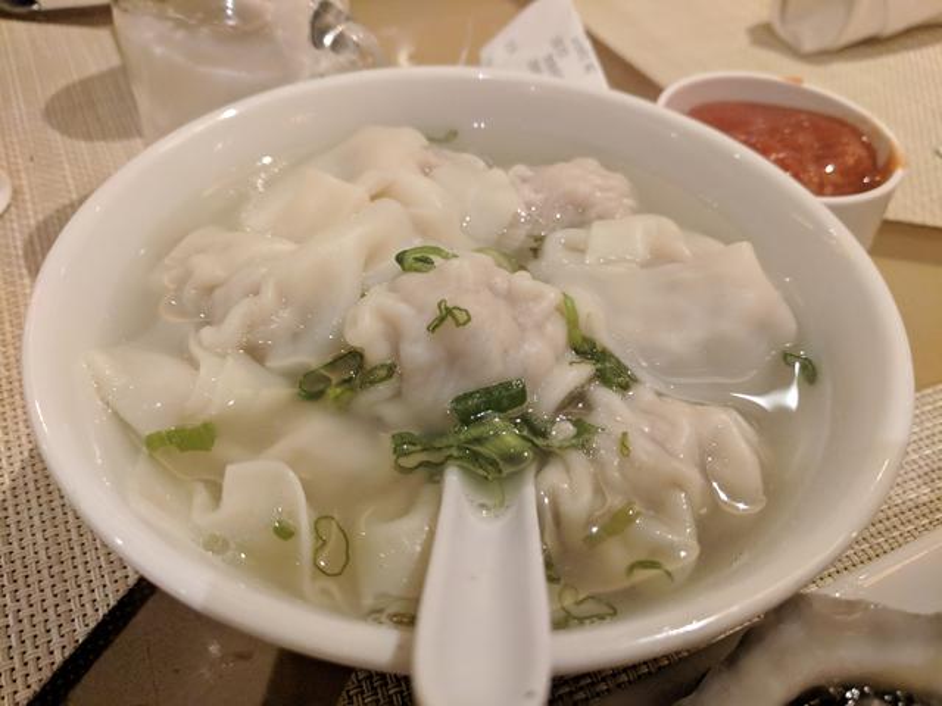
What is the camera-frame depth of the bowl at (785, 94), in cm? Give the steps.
Opposite edges: (668, 86), (878, 232)
True size across the line of sight ≈ 9.3 cm
Size in the image = √((878 − 668)² + (232 − 86)²) = 256 px
Focal length ≈ 710 px
Distance = focal length × true size ÷ size in the image = 710 × 9.3 ÷ 256 = 25.8 cm
